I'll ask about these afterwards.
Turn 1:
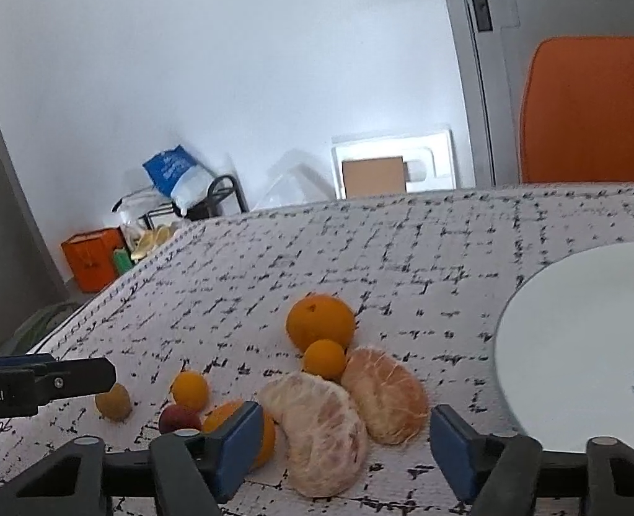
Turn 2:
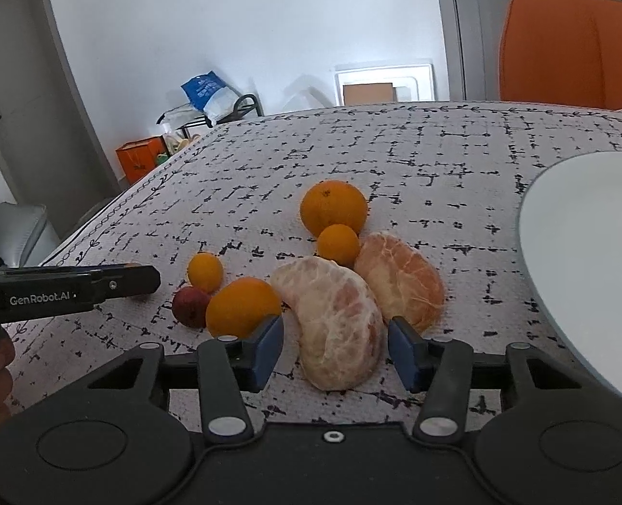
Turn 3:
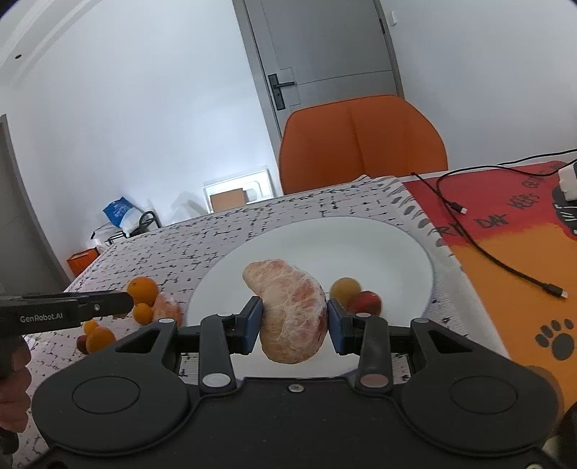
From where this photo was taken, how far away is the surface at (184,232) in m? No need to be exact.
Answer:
0.5m
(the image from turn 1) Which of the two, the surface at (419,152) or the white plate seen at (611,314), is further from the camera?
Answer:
the surface at (419,152)
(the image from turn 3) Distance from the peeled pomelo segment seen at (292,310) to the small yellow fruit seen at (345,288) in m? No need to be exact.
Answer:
0.1m
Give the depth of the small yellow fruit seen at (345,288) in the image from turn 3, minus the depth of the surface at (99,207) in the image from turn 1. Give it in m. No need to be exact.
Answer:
-2.2m
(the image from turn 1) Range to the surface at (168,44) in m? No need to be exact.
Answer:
1.8m
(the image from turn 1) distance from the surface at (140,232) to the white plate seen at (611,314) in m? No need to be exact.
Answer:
2.1m
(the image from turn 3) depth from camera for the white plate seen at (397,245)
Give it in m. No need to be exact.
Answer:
0.2m
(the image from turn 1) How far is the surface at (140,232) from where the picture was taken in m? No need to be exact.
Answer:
2.1m
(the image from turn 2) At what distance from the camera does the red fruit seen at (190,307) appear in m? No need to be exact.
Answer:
0.2m
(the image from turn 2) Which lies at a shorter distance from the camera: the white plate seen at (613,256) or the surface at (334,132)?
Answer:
the white plate seen at (613,256)
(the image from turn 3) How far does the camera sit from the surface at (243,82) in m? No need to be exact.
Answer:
1.4m
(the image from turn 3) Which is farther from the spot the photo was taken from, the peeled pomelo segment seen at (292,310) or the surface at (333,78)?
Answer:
the surface at (333,78)
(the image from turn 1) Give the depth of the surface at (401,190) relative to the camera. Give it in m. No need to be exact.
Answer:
1.7m
